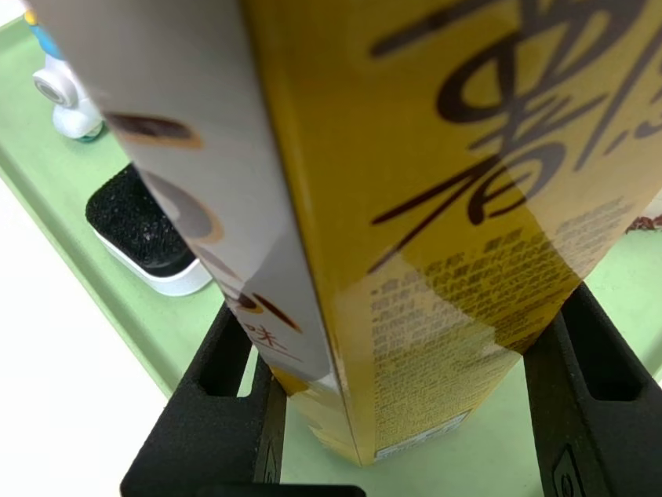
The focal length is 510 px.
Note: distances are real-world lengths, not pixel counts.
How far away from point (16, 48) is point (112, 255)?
0.561 ft

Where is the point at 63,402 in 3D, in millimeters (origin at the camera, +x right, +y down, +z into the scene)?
(-111, 64, 214)

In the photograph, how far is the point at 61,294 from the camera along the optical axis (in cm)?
23.9

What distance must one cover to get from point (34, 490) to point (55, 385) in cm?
4.1

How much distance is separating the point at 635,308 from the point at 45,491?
0.250 m

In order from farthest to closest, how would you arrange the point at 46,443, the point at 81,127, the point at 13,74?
the point at 13,74 > the point at 81,127 > the point at 46,443

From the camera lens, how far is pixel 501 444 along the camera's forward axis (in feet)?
0.619

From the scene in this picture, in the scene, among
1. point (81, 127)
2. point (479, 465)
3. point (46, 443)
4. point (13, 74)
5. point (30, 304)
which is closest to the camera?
point (479, 465)

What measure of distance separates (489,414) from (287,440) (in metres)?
0.080

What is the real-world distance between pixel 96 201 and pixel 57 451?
4.03 inches

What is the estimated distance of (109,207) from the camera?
0.716 feet

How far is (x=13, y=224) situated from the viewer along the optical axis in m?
0.261

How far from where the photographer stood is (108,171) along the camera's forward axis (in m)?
0.270

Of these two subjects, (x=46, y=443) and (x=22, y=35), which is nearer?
(x=46, y=443)

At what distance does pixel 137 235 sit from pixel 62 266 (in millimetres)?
62

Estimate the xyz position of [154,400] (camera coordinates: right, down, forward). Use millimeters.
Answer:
(-73, 62, 211)

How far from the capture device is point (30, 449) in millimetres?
206

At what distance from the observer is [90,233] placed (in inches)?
9.91

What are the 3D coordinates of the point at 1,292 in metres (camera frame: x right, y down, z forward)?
(-0.153, 0.021, 0.243)

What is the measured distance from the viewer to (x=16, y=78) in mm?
310

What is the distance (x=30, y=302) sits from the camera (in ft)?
0.783

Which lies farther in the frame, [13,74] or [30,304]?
[13,74]
